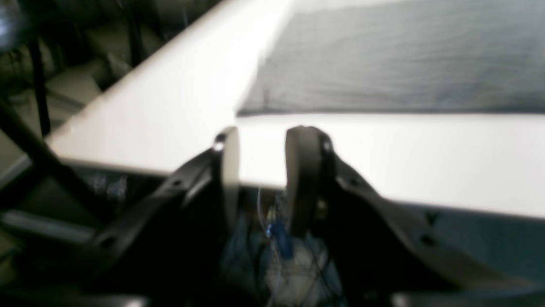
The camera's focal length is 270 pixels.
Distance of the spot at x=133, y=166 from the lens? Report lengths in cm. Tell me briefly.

From where the picture was taken, the spot at x=133, y=166 is about 26.8 cm away.

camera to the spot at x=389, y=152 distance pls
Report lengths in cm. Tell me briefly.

In this image, the depth of the spot at x=389, y=152 is roughly 22.5 cm.

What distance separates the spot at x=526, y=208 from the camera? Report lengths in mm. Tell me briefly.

Seen from the camera, the spot at x=526, y=208 lies at a depth of 176 mm.

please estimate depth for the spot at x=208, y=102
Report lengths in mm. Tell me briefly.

The spot at x=208, y=102 sits 327 mm from the camera.

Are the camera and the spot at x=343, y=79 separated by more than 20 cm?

yes

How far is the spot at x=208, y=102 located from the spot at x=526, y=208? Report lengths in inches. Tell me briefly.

distance from the spot at x=208, y=102 to the spot at x=526, y=208 is roughly 12.1 in

